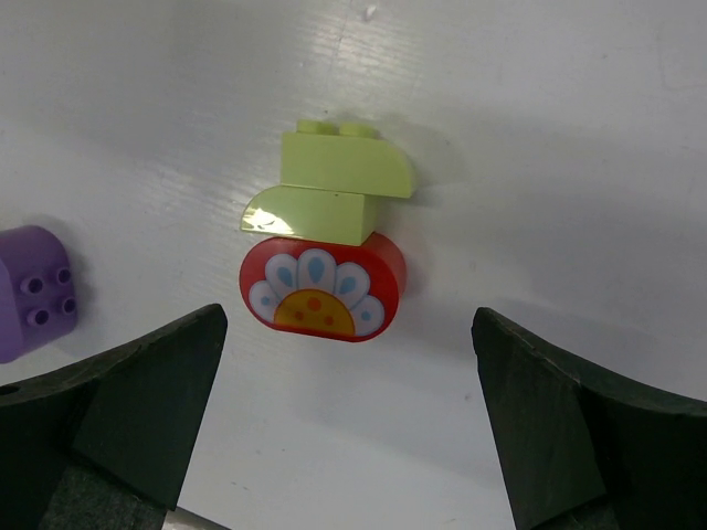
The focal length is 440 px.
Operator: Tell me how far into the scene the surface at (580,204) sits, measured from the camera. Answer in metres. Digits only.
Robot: 0.169
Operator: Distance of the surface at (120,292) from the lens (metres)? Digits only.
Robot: 0.222
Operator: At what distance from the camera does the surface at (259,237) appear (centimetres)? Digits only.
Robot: 19.9
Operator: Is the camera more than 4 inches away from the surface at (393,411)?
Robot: Yes.
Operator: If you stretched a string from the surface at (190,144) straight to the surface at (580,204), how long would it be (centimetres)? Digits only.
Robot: 16.7
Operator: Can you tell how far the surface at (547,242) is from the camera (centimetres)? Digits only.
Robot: 17.5
